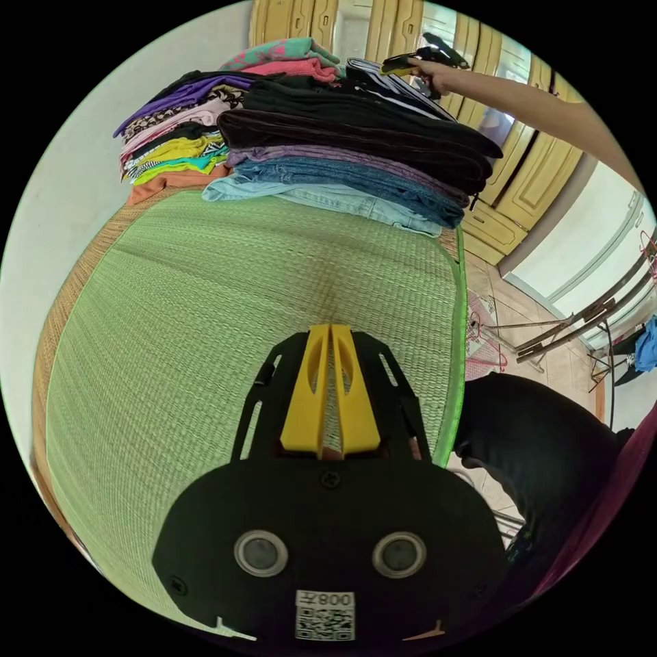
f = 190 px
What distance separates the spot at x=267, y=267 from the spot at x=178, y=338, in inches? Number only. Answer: 4.3
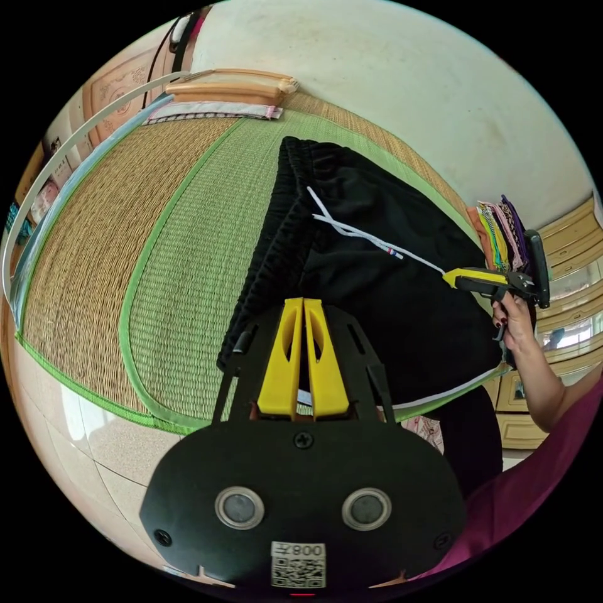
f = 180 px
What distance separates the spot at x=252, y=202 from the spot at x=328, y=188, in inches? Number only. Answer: 5.5
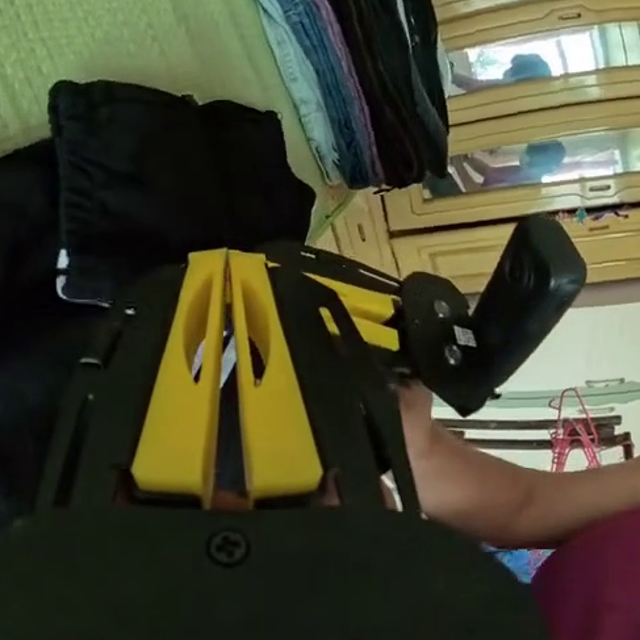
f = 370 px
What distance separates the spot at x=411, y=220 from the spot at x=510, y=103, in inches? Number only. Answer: 28.3
